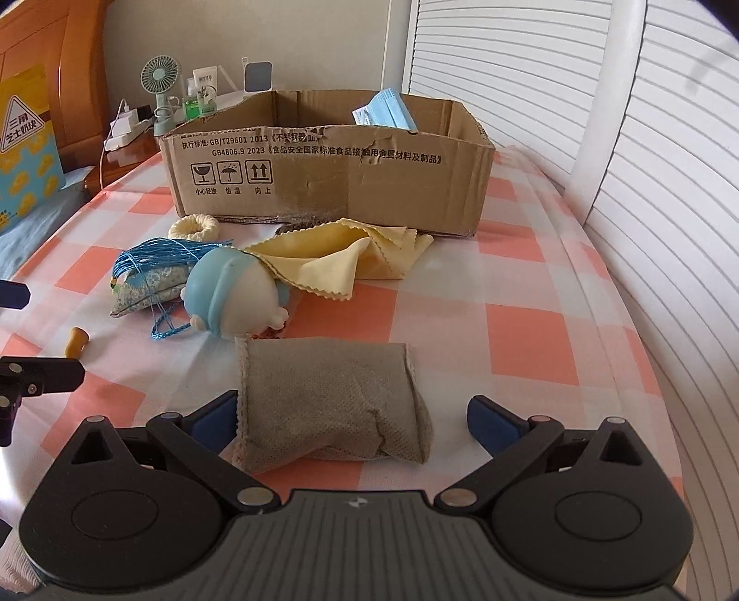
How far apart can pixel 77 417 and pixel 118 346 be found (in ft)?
0.170

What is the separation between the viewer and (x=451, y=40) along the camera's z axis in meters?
0.578

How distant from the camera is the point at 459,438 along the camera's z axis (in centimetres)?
14.4

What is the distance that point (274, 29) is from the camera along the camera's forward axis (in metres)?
0.700

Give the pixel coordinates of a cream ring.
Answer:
(193, 228)

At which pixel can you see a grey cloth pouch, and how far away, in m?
(333,402), 0.135 m

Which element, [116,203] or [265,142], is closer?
[265,142]

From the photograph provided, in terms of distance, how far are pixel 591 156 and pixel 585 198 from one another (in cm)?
5.5

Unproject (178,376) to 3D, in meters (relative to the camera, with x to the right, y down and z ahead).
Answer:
(-0.092, 0.030, 0.160)

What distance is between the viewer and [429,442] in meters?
0.135

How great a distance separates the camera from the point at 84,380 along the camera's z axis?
0.495 ft

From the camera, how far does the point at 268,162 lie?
0.225m

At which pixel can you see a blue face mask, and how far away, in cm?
[386,113], 26.7 cm

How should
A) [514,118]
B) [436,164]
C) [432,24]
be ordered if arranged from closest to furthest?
[436,164]
[514,118]
[432,24]

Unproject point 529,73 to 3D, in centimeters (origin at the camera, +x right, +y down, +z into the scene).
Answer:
(27.7, -39.5, 40.2)

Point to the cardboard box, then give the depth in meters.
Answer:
(324,180), 0.232 meters

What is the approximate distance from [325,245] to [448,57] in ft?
2.417

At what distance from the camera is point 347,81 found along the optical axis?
868 mm

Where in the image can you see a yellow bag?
(26, 153)

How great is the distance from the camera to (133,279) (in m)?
0.181

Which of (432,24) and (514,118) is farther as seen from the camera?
(432,24)

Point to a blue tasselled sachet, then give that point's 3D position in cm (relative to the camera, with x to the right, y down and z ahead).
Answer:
(148, 278), at (-12.7, -2.4, 18.0)

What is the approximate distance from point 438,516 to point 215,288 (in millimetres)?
136
